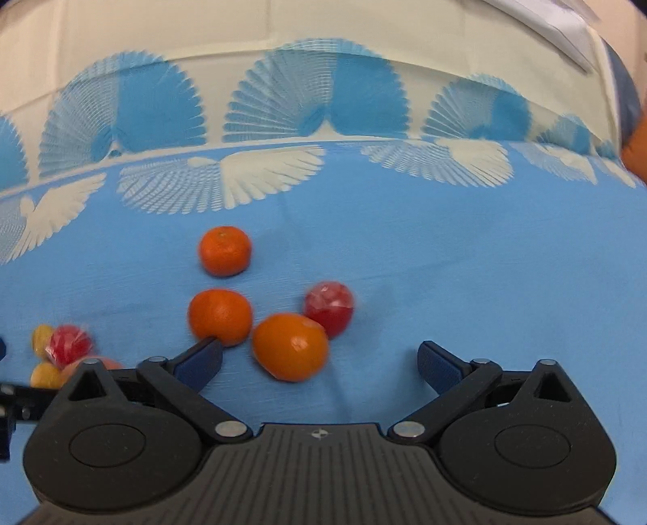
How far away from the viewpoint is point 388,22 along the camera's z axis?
324mm

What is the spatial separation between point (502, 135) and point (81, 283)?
657 mm

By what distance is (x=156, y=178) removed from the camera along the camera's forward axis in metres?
0.316

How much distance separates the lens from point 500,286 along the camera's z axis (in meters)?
0.192

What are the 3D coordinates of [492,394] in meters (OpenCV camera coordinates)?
(0.052, 0.038, 0.076)

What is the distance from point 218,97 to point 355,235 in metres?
0.276

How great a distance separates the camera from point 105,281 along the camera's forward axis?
7.67 inches

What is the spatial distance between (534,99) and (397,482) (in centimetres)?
67.6

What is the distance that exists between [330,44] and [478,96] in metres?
0.267

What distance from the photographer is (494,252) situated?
0.724 feet

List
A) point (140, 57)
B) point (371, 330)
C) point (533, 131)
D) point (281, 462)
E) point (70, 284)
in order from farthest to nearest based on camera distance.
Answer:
point (533, 131) → point (140, 57) → point (70, 284) → point (371, 330) → point (281, 462)

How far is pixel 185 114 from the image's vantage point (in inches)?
13.07

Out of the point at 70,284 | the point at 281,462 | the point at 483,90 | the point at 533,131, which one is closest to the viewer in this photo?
the point at 281,462

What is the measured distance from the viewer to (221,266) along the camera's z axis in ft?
0.625

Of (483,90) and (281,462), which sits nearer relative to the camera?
(281,462)

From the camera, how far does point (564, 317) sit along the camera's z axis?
16.7cm

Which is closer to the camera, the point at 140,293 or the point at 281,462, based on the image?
the point at 281,462

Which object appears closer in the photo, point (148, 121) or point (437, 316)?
point (437, 316)

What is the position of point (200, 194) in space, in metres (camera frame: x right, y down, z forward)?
(-0.124, -0.078, 0.286)

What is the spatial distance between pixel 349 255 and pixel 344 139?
0.246 m

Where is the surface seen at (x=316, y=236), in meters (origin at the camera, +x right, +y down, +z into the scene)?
(-0.004, -0.026, 0.232)

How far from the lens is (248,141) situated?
374mm

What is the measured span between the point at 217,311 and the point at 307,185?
0.187 meters
